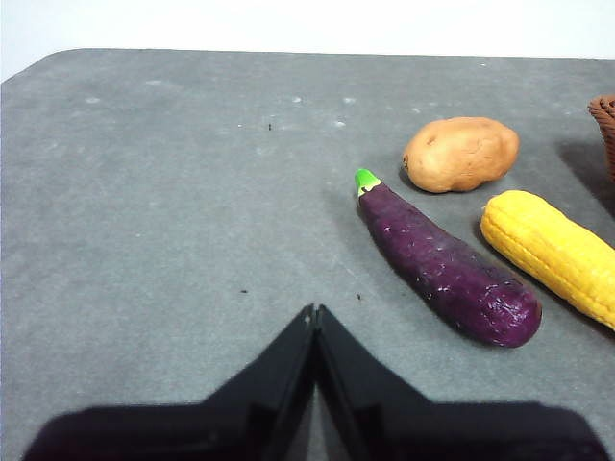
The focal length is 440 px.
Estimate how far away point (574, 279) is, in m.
0.255
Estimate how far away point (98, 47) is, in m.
0.672
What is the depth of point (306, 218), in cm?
33.6
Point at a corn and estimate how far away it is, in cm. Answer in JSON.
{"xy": [553, 252], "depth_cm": 26.6}
